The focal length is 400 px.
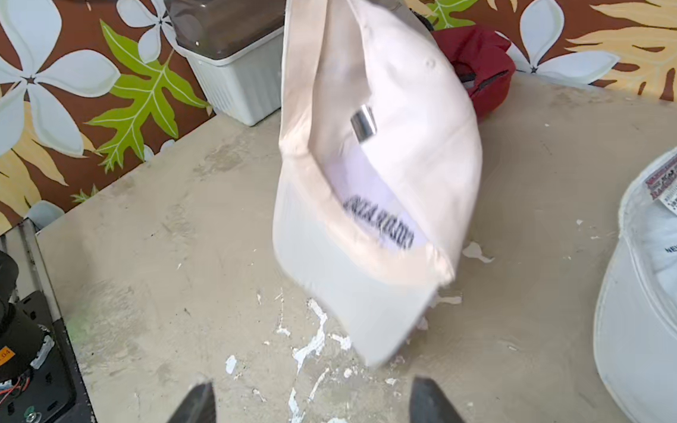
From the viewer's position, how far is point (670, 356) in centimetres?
32.4

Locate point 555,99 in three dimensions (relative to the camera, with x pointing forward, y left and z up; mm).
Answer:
(587, -308, 152)

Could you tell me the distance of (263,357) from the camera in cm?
40.9

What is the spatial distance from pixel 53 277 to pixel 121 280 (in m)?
0.122

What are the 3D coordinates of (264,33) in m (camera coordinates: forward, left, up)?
(0.645, 0.126, 0.281)

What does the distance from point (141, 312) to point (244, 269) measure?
13.2 cm

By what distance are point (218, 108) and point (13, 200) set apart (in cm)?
37.9

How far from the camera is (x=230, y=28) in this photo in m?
0.598

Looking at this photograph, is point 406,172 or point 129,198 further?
point 129,198

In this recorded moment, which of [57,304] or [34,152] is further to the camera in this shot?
[34,152]

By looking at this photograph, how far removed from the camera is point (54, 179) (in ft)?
2.189

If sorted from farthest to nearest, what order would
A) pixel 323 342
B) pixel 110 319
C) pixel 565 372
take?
pixel 110 319 > pixel 323 342 > pixel 565 372

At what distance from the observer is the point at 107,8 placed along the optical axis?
24.28 inches

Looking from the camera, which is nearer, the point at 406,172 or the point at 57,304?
the point at 406,172

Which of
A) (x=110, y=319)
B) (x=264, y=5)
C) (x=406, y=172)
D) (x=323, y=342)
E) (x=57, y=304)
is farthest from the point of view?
(x=264, y=5)

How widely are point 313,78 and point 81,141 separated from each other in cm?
60.4

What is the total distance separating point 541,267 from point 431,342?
0.433 ft

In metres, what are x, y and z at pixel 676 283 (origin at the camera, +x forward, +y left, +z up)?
(0.369, -0.285, -0.055)

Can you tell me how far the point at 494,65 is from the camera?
0.508 meters

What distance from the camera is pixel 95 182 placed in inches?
28.29

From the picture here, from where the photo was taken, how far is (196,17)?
584 millimetres

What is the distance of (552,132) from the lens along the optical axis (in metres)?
0.541

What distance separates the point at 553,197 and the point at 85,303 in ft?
1.914
